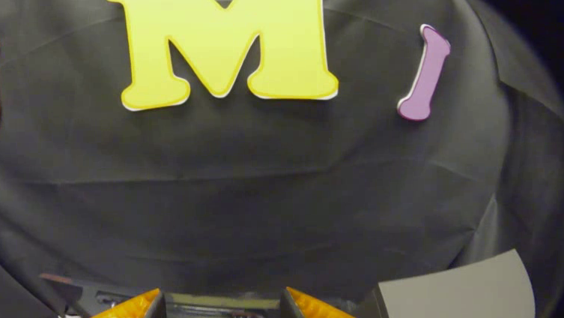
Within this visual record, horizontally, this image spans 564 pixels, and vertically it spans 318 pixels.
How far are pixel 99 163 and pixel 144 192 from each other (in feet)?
0.380

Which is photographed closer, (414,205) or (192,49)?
(192,49)

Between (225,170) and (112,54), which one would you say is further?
(225,170)

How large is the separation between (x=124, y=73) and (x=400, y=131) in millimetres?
549

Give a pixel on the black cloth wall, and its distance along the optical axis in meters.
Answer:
(221, 204), 0.471 meters

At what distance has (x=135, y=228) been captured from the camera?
45.0cm

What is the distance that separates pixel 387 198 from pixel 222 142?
17.17 inches

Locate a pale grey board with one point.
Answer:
(461,310)

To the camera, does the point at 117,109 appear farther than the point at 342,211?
No

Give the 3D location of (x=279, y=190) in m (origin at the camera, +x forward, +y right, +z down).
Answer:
(0.490, -0.004, 0.074)

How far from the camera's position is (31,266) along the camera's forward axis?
43.2 cm

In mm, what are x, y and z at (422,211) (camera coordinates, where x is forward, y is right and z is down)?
(631, 440, 154)

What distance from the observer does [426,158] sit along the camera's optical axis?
54.9cm

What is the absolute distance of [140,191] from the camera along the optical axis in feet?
1.364

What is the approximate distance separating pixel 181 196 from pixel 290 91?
1.005 feet

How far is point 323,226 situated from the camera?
56.0 centimetres

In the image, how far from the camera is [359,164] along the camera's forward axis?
0.510 metres

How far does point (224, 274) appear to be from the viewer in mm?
561

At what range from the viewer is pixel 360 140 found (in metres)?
0.481
